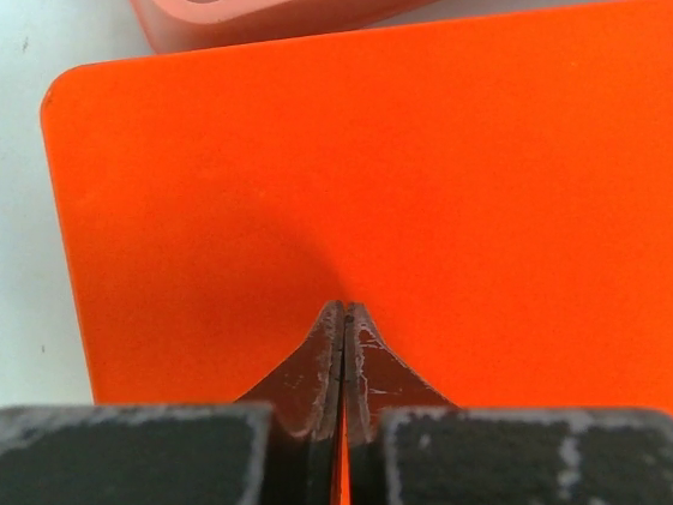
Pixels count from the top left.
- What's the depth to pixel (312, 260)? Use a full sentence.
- The range from the camera to pixel (312, 260) is 15.7 centimetres.
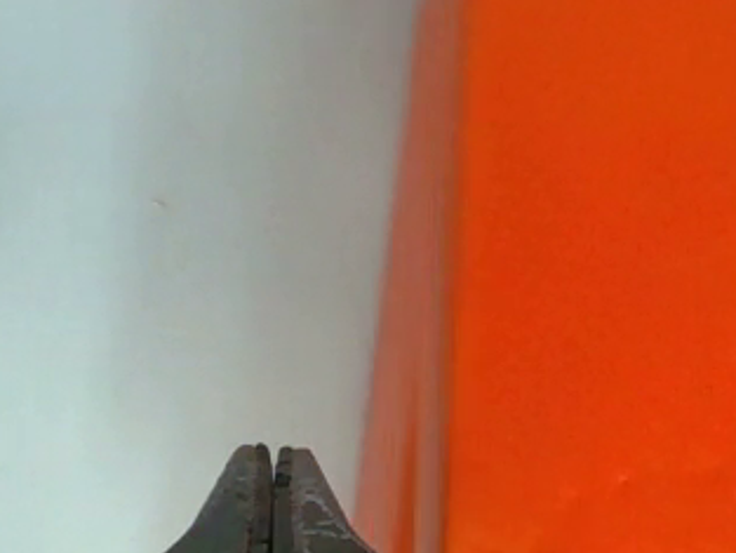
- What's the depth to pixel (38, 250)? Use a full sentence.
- The range from the camera to pixel (38, 250) is 21.6 centimetres.
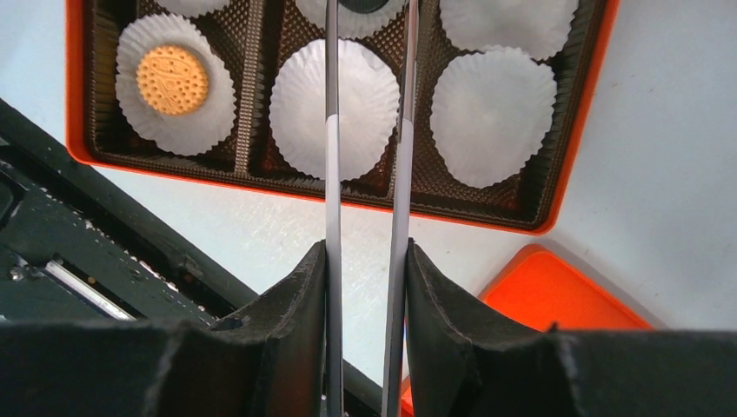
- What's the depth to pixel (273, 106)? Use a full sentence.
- The range from the camera to pixel (273, 106) is 26.3 centimetres.
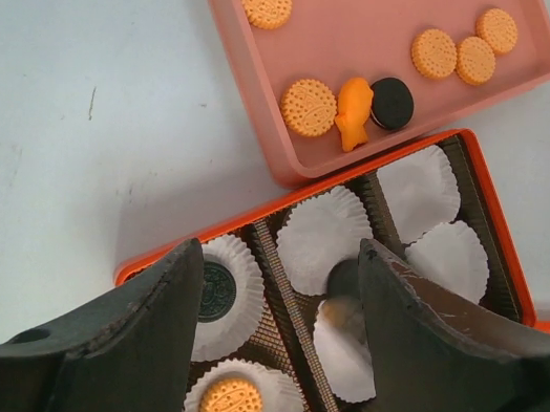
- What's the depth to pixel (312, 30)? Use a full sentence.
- The range from the camera to pixel (312, 30) is 38.6 centimetres.
